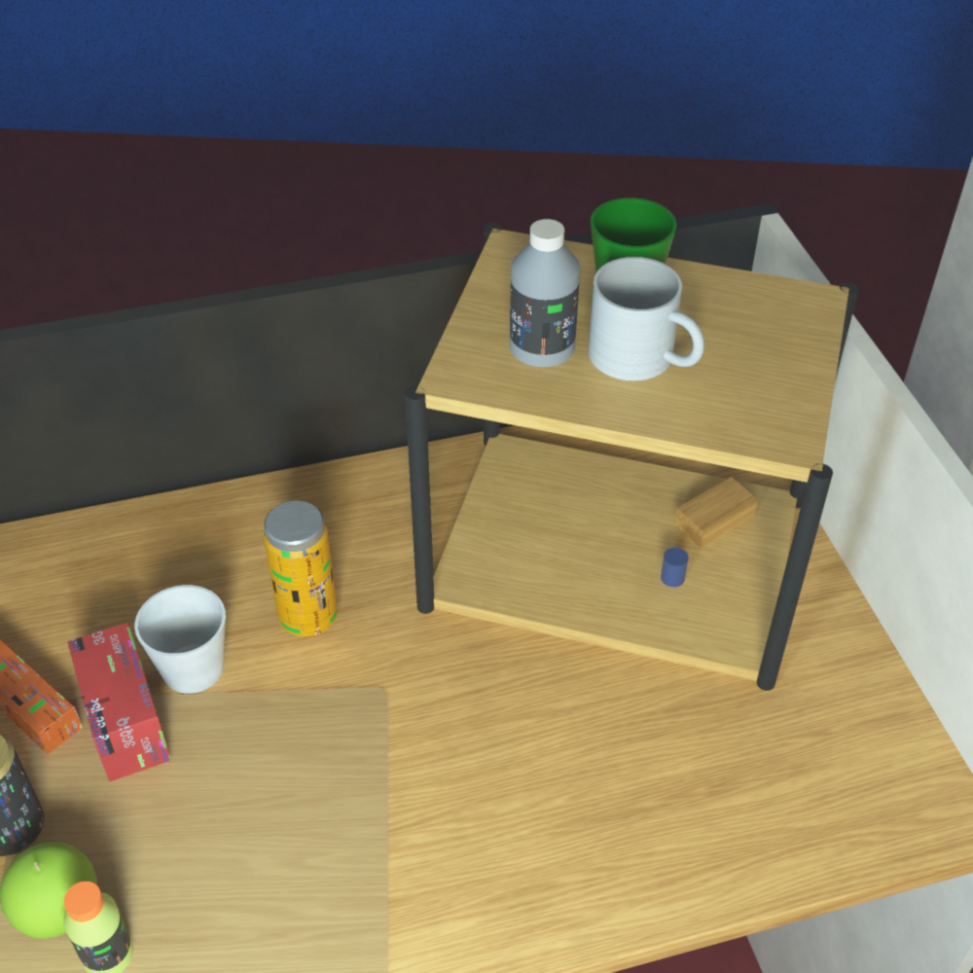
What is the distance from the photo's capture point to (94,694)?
4.197 feet

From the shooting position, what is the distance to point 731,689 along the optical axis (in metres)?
1.380

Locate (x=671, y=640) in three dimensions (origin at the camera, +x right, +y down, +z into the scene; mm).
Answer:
(196, 163, 1403)

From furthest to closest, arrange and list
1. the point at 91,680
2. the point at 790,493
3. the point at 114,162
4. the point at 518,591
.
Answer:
the point at 114,162, the point at 790,493, the point at 518,591, the point at 91,680

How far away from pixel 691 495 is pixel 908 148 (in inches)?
94.38

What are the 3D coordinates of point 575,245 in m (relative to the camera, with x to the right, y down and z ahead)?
(0.093, -0.251, 1.384)

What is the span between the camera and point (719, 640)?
1403 millimetres

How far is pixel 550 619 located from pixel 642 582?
0.378 ft

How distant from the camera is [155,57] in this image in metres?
3.544

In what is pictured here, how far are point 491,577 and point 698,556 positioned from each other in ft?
0.763

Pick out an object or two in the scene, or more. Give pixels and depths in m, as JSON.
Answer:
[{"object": "bottle", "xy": [96, 929], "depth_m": 1.111}, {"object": "mug", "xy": [638, 332], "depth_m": 1.196}]

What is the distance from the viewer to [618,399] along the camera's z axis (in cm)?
122.1

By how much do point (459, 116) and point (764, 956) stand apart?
2383 mm

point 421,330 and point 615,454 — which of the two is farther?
point 615,454

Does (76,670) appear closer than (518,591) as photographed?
Yes

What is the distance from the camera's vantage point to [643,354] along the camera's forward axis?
1216 mm

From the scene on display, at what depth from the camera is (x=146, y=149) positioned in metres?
3.665

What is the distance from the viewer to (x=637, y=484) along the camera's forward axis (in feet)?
5.123
